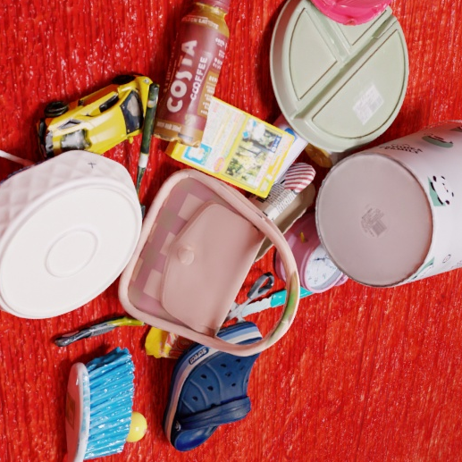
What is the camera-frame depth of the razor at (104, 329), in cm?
101.0
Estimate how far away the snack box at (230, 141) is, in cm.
100.0
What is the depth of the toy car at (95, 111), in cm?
88.1
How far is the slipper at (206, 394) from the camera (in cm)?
110.4
